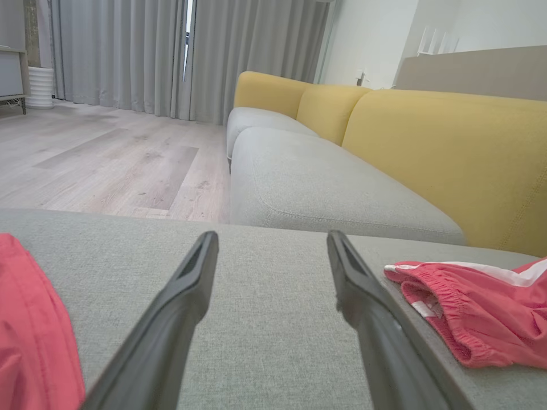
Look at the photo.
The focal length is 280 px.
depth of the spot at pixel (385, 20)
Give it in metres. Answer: 1.94 m
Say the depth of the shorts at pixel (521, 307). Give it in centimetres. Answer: 26 cm
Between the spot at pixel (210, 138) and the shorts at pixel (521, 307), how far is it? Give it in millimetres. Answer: 2604 mm
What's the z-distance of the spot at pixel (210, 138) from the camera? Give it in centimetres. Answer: 262 cm
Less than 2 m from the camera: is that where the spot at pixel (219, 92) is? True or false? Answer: False
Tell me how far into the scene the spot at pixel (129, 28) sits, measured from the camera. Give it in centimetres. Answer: 297 cm
